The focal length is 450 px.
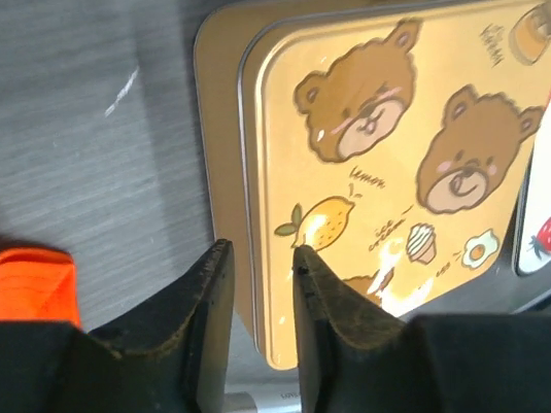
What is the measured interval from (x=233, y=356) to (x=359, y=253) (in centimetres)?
14.1

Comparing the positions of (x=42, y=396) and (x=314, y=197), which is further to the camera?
(x=314, y=197)

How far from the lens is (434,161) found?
221mm

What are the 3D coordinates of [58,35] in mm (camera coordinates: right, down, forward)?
(-83, -65, 166)

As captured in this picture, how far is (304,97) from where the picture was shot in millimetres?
163

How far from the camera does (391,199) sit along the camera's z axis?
0.719 feet

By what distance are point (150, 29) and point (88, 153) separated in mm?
60

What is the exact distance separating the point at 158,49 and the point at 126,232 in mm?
91

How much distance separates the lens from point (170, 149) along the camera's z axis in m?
0.21

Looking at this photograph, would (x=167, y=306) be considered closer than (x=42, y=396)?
No

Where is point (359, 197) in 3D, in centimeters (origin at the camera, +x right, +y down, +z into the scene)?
(3.9, -0.4, 20.7)

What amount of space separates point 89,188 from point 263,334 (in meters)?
0.11

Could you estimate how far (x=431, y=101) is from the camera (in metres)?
0.20

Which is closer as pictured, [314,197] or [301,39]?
[301,39]

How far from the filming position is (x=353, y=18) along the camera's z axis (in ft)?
0.53

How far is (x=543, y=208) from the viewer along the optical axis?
0.43m

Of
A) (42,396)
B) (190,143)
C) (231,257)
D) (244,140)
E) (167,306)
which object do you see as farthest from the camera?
(190,143)

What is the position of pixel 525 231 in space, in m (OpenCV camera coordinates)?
(0.245, 0.024, 0.437)

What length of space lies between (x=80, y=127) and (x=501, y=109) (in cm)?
20.3

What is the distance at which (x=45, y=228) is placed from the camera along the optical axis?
20.1cm

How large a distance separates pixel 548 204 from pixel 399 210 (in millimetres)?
295

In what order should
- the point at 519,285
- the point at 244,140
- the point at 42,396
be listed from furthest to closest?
the point at 519,285
the point at 244,140
the point at 42,396

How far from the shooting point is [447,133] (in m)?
0.22
